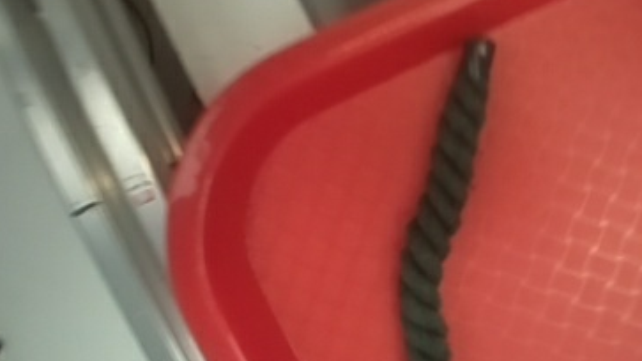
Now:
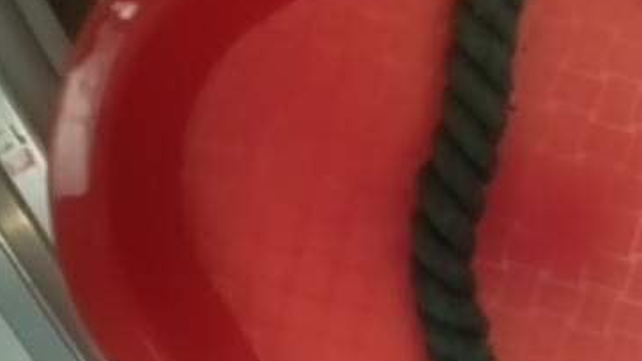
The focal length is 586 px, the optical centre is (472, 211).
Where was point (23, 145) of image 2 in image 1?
[148, 187]
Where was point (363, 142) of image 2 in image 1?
[373, 201]
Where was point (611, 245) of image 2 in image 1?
[534, 282]
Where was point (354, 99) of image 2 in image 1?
[369, 173]
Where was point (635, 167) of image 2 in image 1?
[553, 231]
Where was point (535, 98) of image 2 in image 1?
[489, 180]
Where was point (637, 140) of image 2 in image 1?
[555, 213]
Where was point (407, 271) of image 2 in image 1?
[396, 290]
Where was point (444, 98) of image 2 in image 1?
[429, 178]
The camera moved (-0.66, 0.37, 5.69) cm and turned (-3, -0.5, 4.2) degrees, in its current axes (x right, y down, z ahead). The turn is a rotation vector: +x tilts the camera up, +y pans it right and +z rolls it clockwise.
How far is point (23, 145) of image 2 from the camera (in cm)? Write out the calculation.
Same point in image 1: (148, 187)
Lens distortion: too large to triangulate
Estimated depth ≈ 10.1 cm
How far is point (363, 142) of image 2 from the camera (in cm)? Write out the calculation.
Same point in image 1: (373, 201)
Lens distortion: small
Corrected for the turn = (373, 201) rotated by (3, 0.5, -4.2) degrees = (376, 177)
Disparity in y = 177 - 142 = 35 px
Pixels from centre = 177 - 211 = -34 px
Depth = (focal length × move down - pixels from centre × move ahead) / disparity = (586 × 0.37 - (-34) × 5.69) / 35 = (216.82 - (-193.46)) / 35 = 410.28 / 35 = 11.7 cm
